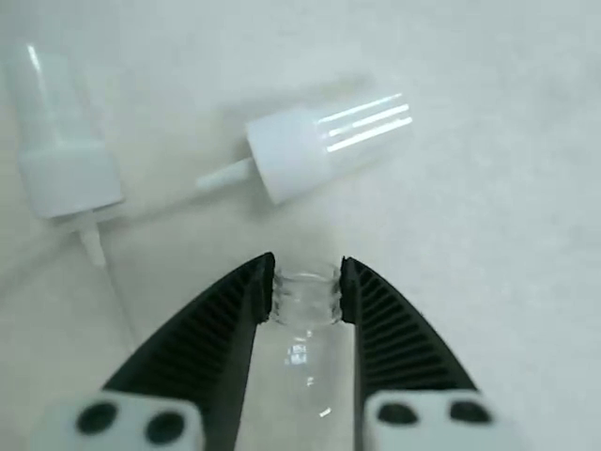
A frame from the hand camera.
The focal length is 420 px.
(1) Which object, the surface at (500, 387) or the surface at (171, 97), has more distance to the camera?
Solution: surface at (500, 387)
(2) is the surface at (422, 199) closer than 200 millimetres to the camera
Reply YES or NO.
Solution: YES
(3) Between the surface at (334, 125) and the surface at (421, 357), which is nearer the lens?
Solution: surface at (421, 357)
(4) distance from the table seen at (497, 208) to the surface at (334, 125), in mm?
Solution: 61
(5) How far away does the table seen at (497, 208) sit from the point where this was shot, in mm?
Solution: 141
